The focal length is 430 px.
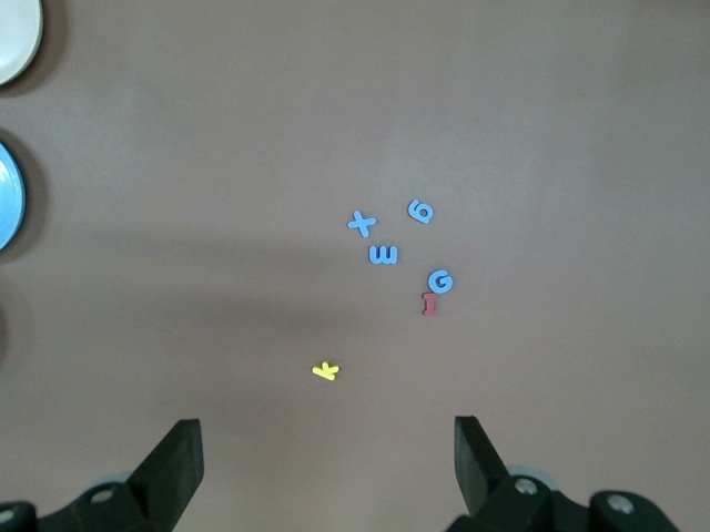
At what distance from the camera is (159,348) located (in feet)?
2.017

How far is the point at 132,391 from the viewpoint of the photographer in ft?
2.045

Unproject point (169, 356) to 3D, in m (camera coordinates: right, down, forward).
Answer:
(-0.271, 0.128, 0.616)

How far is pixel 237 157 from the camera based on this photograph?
0.578 metres

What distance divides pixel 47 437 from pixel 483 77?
0.809 metres

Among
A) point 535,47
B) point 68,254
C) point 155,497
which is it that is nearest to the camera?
point 155,497

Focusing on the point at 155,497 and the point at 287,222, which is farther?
the point at 287,222

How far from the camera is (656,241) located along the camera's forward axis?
57.5 cm

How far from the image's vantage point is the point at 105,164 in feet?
1.919

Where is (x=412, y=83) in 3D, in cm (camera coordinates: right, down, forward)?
(7.1, -24.1, 55.9)

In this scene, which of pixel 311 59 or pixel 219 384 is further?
pixel 219 384

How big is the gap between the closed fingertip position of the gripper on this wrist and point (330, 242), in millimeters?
437

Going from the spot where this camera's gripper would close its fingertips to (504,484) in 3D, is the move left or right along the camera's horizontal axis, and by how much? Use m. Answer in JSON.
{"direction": "right", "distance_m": 0.048}

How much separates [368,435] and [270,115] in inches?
18.44

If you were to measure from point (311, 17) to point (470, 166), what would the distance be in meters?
0.285

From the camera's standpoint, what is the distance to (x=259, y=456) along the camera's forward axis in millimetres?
631

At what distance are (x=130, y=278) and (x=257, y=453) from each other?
31.4cm

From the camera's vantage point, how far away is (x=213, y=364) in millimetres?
616

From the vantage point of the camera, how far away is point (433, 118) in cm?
56.4

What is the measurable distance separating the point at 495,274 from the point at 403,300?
5.17 inches

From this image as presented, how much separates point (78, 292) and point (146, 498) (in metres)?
0.603

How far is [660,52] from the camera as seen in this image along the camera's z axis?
1.782 ft

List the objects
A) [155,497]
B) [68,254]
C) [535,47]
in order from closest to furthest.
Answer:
[155,497], [535,47], [68,254]

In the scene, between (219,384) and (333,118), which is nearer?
(333,118)

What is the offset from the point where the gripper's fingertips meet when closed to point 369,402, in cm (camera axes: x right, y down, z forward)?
(2.9, 13.5, 45.3)

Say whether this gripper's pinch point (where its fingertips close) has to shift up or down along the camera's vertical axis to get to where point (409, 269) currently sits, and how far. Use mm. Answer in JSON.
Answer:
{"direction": "up", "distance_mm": 57}

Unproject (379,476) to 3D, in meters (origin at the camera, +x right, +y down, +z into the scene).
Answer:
(0.033, 0.308, 0.630)
